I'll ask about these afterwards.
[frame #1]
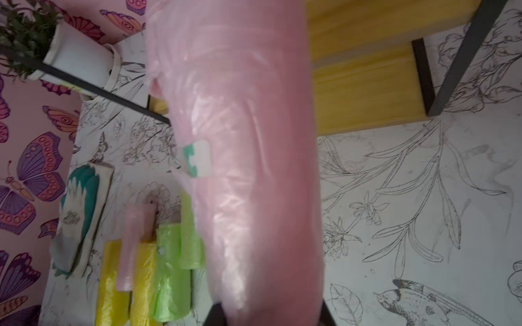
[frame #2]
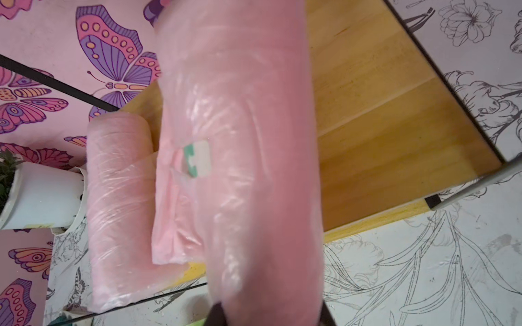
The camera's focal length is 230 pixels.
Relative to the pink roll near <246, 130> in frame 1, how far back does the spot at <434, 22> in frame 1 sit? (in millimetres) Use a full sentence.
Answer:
The spot at <434, 22> in frame 1 is farther from the camera than the pink roll near <246, 130> in frame 1 by 76 millimetres.
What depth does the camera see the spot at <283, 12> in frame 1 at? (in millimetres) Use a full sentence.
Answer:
The spot at <283, 12> in frame 1 is at a depth of 63 millimetres.
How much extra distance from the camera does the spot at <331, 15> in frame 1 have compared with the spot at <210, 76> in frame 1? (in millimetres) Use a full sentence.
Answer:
Relative to the camera, the spot at <331, 15> in frame 1 is deeper than the spot at <210, 76> in frame 1 by 106 millimetres.
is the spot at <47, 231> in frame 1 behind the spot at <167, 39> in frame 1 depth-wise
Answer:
Yes
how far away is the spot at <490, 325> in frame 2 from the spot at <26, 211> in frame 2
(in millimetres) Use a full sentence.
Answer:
As the crow flies, the spot at <26, 211> in frame 2 to the spot at <490, 325> in frame 2 is 773 millimetres.
